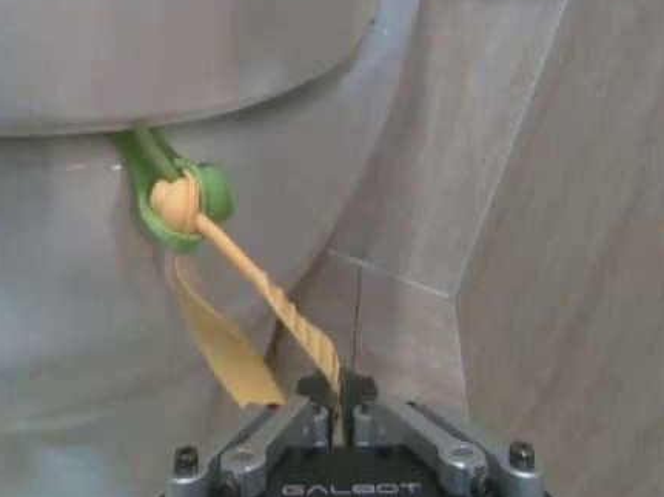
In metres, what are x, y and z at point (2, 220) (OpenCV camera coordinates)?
(-0.102, -0.006, 0.150)

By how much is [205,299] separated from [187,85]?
7.7 cm

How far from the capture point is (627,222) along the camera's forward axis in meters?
0.49

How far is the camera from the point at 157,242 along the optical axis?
7.30 inches

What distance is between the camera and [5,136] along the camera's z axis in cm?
14.4

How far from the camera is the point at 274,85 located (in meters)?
0.22

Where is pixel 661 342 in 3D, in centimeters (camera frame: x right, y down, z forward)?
(26.8, 5.7, 41.2)

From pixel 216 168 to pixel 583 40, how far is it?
2.097 feet

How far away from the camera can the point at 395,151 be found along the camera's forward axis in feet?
2.77

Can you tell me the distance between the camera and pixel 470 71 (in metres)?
0.78

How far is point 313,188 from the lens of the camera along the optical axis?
0.29 meters

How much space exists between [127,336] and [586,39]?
67.0 centimetres

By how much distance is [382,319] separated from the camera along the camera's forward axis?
0.85 m

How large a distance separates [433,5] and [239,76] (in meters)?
0.64

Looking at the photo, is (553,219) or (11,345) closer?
(11,345)

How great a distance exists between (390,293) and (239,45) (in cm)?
72.8

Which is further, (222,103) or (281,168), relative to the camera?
(281,168)

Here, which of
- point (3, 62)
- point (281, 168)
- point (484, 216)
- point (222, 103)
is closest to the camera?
point (3, 62)

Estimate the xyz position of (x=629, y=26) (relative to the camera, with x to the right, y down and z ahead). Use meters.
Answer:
(0.338, -0.190, 0.571)

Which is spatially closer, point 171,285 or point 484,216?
point 171,285

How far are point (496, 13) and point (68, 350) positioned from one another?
0.73m

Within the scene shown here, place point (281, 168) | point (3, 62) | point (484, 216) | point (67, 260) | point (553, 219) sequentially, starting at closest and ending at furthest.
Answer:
1. point (3, 62)
2. point (67, 260)
3. point (281, 168)
4. point (553, 219)
5. point (484, 216)

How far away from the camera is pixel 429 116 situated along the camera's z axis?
81.5 cm
